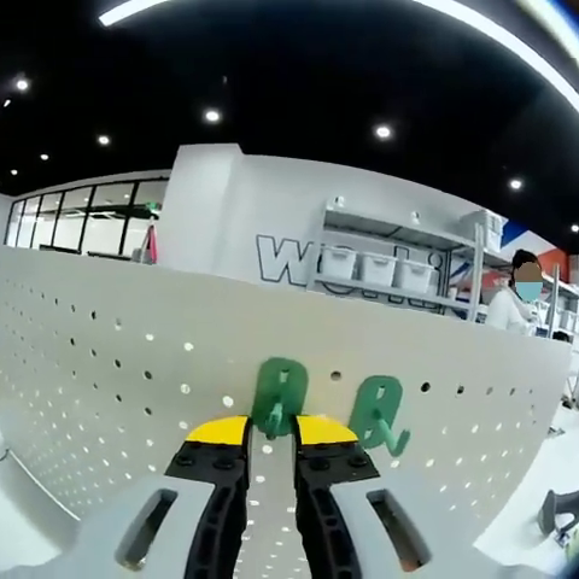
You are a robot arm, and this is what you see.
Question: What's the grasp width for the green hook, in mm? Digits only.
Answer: 25

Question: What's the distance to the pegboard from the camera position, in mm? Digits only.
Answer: 142

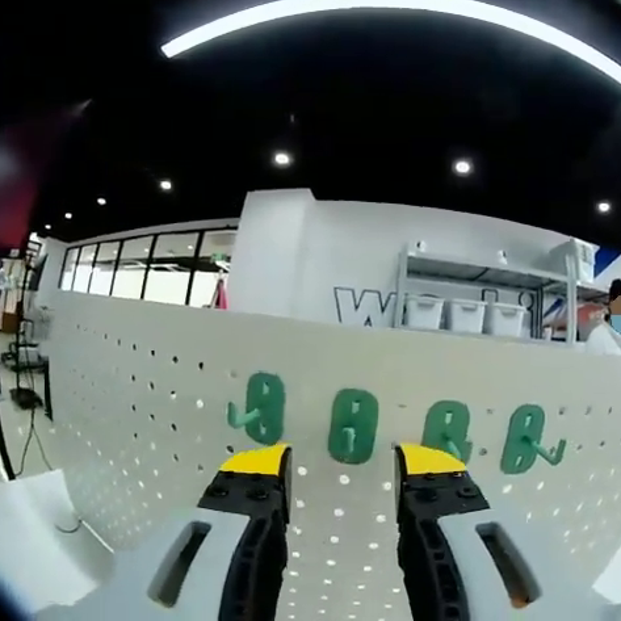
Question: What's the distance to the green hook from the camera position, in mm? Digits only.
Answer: 145

